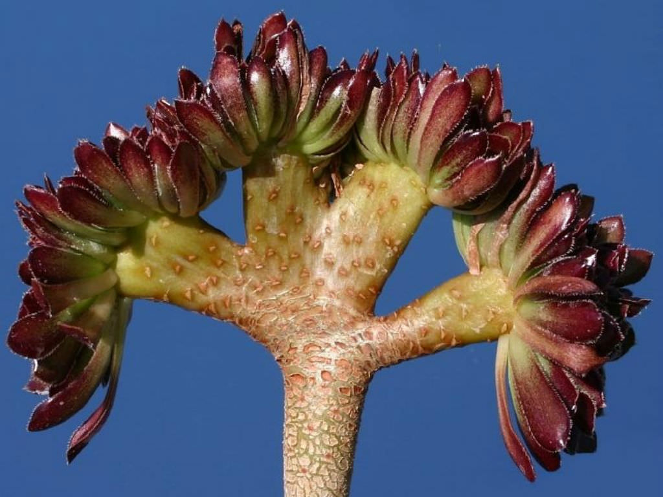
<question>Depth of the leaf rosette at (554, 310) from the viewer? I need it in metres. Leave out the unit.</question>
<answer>0.469</answer>
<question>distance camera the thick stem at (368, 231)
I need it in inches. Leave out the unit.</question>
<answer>19.9</answer>
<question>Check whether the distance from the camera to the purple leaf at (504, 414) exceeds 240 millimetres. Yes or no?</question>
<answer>Yes</answer>
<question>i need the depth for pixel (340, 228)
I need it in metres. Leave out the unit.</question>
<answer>0.507</answer>
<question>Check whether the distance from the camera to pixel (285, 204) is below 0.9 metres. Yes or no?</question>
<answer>Yes</answer>
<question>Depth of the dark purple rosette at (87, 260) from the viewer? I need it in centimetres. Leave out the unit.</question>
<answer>48.8</answer>
